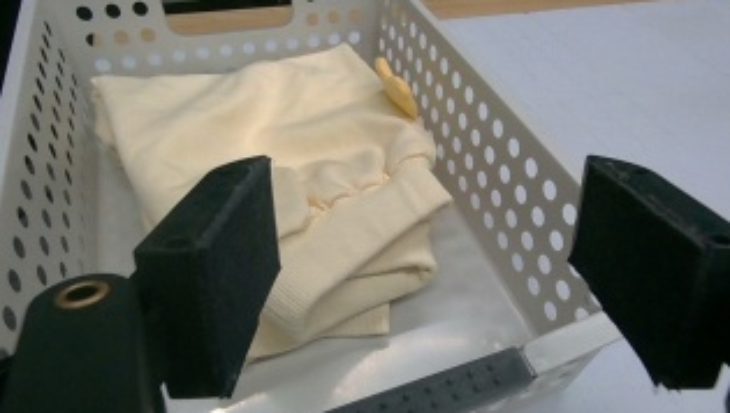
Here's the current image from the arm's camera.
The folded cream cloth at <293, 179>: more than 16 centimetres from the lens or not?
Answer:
yep
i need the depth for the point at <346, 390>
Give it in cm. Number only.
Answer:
21.2
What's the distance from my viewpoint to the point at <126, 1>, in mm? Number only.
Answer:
303
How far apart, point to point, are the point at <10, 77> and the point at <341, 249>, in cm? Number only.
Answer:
15.8
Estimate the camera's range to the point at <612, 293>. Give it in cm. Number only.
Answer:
9.4
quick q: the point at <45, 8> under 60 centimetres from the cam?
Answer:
yep
